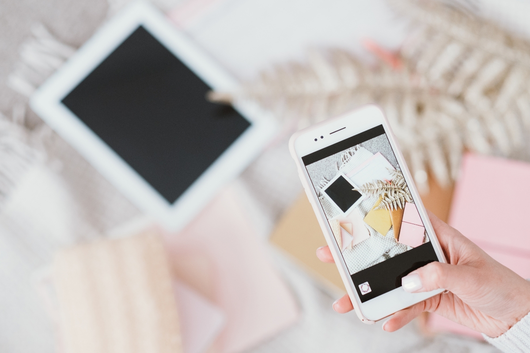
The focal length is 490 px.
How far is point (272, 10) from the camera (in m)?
0.580
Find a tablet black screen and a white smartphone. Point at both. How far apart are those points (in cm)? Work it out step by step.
Tablet black screen: pixel (156, 113), depth ≈ 56.3 cm
White smartphone: pixel (367, 208), depth ≈ 38.8 cm
Offset in the image plane ≈ 22.9 cm
Depth offset = 56.3 - 38.8 = 17.5 cm
Total distance = √(offset in the image plane² + depth offset²) = √(22.9² + 17.5²) = 28.8 cm
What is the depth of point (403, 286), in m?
0.375
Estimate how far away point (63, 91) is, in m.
0.565
